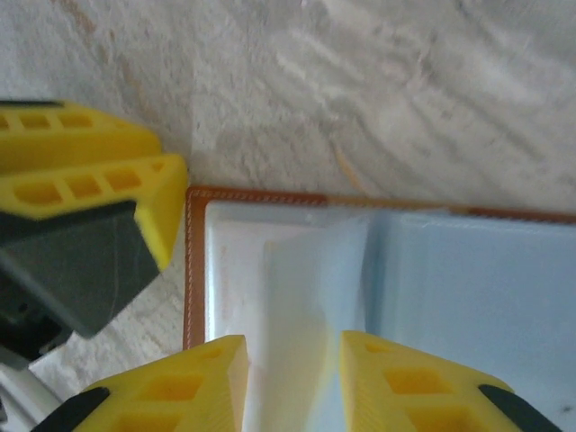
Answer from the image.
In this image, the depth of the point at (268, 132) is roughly 12.8 centimeters.
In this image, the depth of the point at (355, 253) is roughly 11.8 centimeters.
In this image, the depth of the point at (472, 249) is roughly 10.4 centimeters.
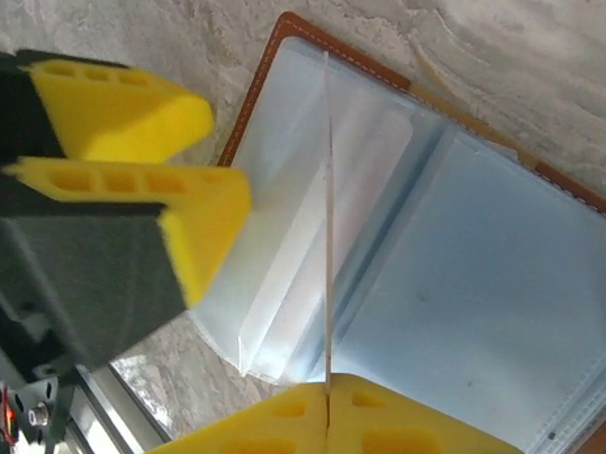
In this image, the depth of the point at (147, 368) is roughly 24.7 centimeters.
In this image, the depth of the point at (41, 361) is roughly 14.8 centimeters.
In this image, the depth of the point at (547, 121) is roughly 11.9 centimeters.
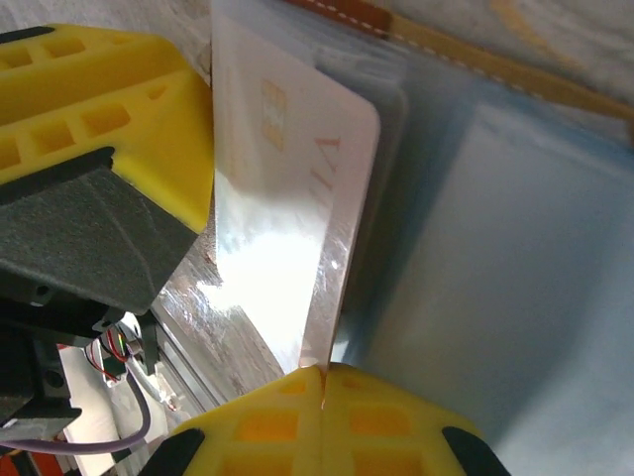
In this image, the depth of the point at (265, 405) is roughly 7.2 centimeters.
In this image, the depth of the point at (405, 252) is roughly 8.4 centimeters.
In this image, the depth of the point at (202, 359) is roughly 21.5 centimeters.
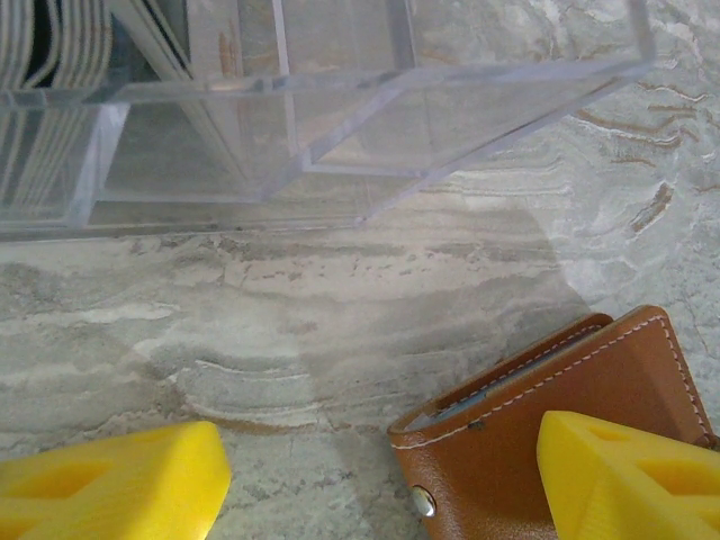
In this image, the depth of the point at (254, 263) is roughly 10.1 centimeters.
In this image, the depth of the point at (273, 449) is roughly 9.6 centimeters.
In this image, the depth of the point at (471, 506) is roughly 9.3 centimeters.
